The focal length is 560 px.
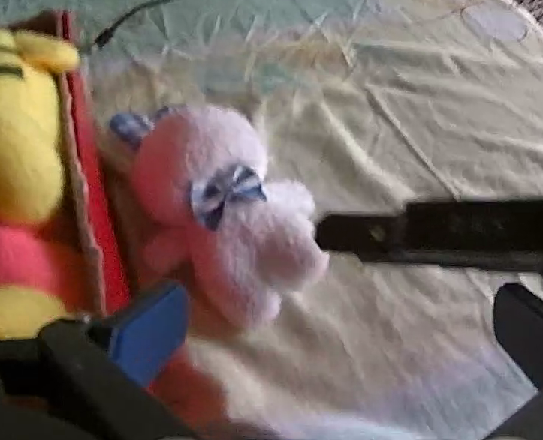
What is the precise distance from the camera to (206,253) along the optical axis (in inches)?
11.19

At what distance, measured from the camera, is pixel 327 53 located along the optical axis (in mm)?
430

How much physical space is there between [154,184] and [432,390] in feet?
0.582

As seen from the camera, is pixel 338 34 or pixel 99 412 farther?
pixel 338 34

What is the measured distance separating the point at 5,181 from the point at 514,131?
34.9 centimetres

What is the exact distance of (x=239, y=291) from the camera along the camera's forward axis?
28.2 cm

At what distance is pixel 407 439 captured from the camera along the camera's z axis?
10.15 inches

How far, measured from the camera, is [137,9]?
444 mm

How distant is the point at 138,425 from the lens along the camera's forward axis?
0.071 m

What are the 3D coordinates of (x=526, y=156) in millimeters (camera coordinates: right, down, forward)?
(182, -44, 370)

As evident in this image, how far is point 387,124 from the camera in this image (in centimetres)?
38.6

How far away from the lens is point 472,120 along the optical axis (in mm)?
390

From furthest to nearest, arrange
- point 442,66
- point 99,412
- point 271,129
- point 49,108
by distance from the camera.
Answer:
1. point 442,66
2. point 271,129
3. point 49,108
4. point 99,412

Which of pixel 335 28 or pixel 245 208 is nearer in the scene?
pixel 245 208

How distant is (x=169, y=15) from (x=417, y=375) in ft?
1.164

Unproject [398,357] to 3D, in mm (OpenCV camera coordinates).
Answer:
(65, 74, 284)

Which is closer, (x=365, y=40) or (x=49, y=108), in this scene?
(x=49, y=108)

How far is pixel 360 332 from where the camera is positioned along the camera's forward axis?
293 mm

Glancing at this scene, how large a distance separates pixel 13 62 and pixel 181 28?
274 mm

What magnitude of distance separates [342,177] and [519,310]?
241mm

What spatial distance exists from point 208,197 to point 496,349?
0.577ft

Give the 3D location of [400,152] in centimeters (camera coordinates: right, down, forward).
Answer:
(8.8, -4.6, 37.2)

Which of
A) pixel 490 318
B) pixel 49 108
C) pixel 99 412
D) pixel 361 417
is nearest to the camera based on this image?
pixel 99 412
